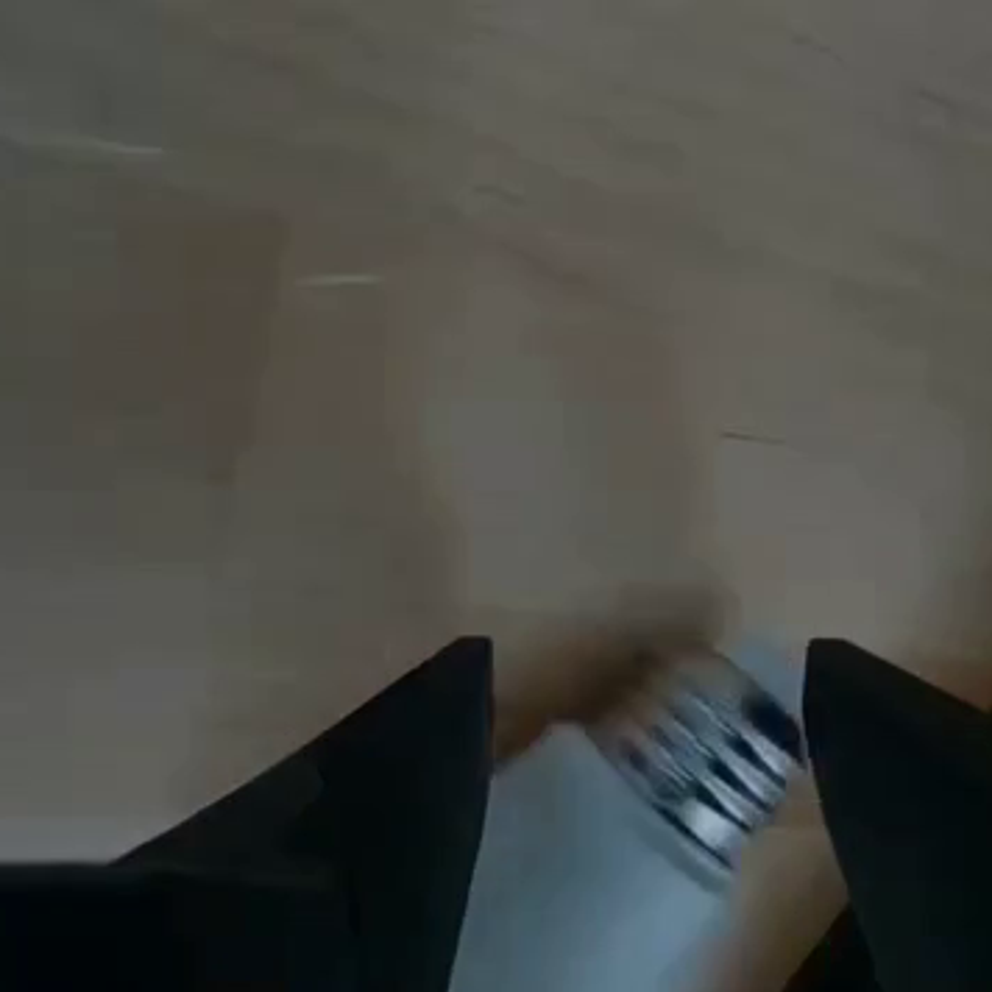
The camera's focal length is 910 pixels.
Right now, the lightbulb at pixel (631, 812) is 3.4 centimetres from the gripper tips.
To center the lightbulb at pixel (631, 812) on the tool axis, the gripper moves 0.2 centimetres to the left and 3.2 centimetres down.
